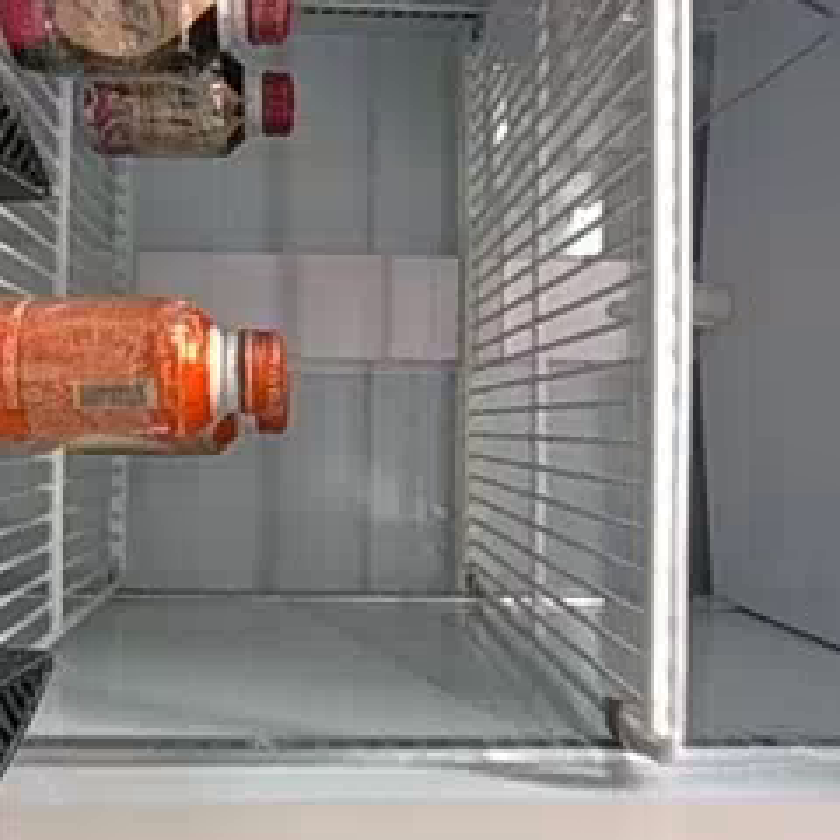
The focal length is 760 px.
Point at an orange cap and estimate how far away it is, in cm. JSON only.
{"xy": [267, 355], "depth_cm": 33.3}
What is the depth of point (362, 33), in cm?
62.6
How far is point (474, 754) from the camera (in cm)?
30.7
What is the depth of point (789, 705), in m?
0.372
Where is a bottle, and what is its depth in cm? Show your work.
Pixel: (106, 376)
Endpoints: (131, 299), (131, 453)
Size in the image = 453 - 299 = 154 px
Actual size: about 6.7 cm
Distance = focal length * actual size / size in the image = 760 * 6.7 / 154 = 33.1 cm
